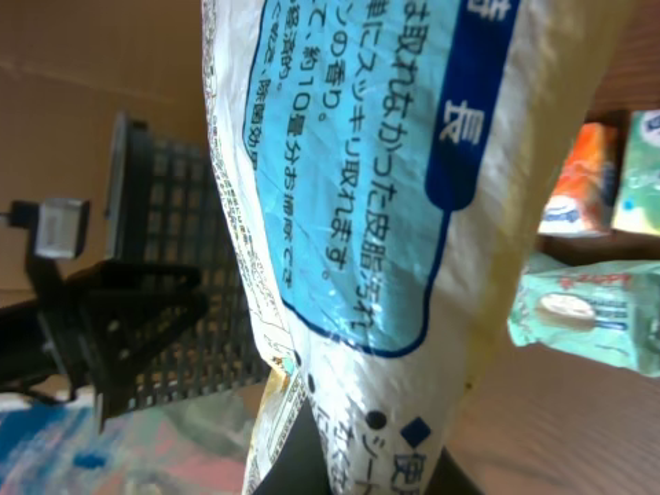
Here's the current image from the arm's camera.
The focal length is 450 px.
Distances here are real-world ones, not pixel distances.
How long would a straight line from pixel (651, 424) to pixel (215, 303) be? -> 51.6 centimetres
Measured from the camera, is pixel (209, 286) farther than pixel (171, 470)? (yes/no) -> yes
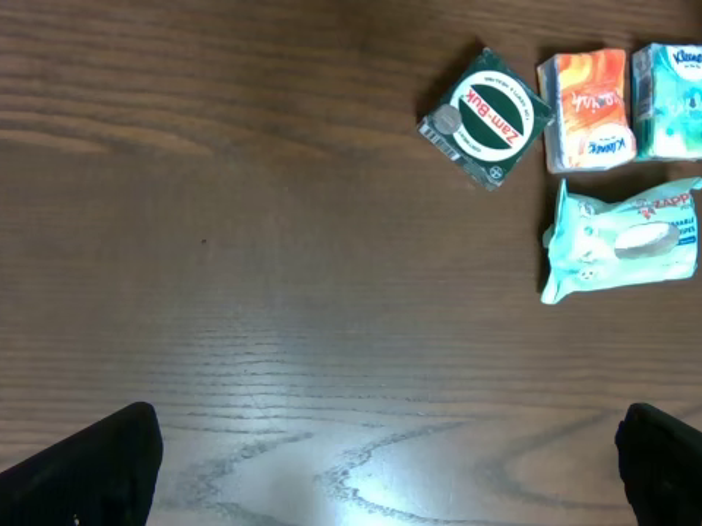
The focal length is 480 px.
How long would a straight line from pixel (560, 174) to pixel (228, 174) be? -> 22.3 centimetres
